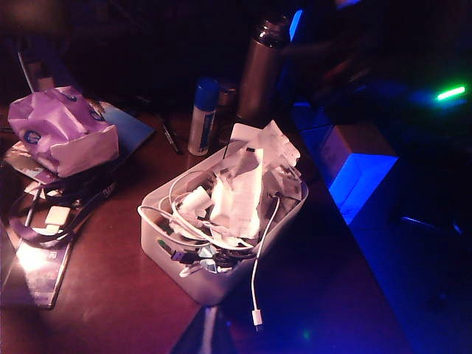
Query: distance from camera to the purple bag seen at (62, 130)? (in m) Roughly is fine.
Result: 0.48 m
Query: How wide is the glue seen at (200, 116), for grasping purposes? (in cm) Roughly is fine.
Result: 4 cm
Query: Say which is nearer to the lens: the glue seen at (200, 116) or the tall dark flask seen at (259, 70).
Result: The glue
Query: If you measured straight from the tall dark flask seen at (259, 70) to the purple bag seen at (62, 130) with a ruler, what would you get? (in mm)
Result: 360 mm
